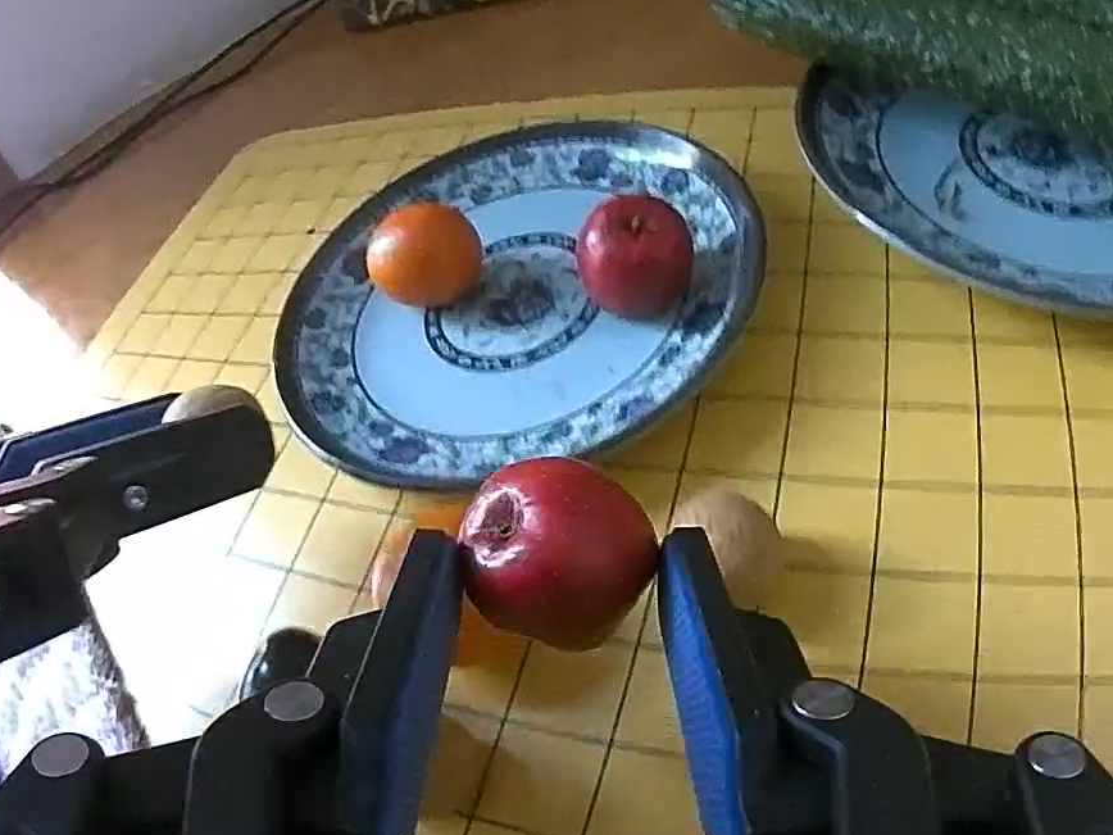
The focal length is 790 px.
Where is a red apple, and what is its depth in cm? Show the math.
Pixel: (558, 549)
Endpoints: (474, 499), (632, 604)
Size in the image = √((632 - 474)² + (604 - 499)²) = 190 px
True size ≈ 2.9 cm
Distance = focal length × true size / size in the image = 790 × 2.9 / 190 = 12.1 cm
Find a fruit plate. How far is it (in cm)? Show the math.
Pixel: (408, 398)
Endpoints: (274, 364), (764, 238)
Size in the image = √((764 - 274)² + (364 - 238)²) = 506 px
True size ≈ 14.6 cm
Distance = focal length × true size / size in the image = 790 × 14.6 / 506 = 22.8 cm
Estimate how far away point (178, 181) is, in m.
0.387
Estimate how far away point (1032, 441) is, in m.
0.162
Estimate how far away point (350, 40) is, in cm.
45.3
